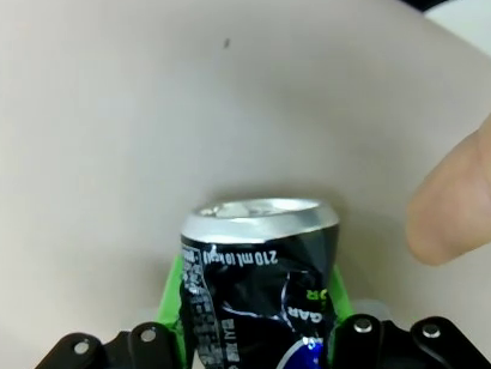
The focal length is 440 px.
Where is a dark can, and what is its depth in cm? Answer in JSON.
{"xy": [258, 310], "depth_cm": 11.6}
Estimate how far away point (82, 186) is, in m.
0.168
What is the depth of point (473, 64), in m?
0.149
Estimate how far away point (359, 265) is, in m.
0.161
